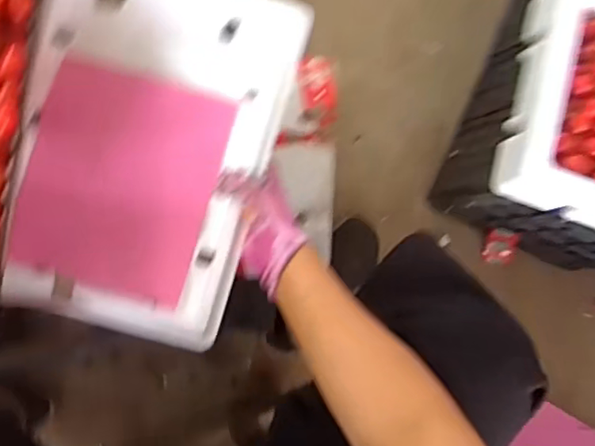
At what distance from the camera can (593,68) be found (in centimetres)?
71.4

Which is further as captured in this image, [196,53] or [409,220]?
[409,220]

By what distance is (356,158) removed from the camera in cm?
95.4

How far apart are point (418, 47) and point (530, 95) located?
11.62 inches

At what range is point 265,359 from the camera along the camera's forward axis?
1.908ft

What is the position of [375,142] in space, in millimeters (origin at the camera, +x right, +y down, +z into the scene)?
(114, -128, 958)

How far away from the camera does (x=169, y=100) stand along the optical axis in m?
0.57

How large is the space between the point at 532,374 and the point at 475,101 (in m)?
0.55

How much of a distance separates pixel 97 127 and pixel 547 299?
2.578ft

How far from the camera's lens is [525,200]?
2.340ft

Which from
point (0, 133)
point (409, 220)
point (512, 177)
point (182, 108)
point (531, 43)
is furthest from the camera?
point (409, 220)

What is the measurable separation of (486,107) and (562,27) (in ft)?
0.77

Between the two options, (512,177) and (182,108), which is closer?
(182,108)

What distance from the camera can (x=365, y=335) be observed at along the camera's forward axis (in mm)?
476

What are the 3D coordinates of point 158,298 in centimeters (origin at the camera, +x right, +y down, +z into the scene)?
(-14.5, 7.8, 56.7)

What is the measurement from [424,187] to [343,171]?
0.12m

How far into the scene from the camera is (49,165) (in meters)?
0.54

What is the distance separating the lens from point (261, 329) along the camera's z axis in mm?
581

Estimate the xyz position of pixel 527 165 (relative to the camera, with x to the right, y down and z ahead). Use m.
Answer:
(0.235, -0.061, 0.673)

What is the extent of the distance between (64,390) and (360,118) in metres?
0.64

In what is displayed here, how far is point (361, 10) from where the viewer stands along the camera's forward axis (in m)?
0.97

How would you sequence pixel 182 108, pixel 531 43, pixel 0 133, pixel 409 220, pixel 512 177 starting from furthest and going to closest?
pixel 409 220, pixel 531 43, pixel 512 177, pixel 182 108, pixel 0 133

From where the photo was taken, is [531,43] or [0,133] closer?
[0,133]
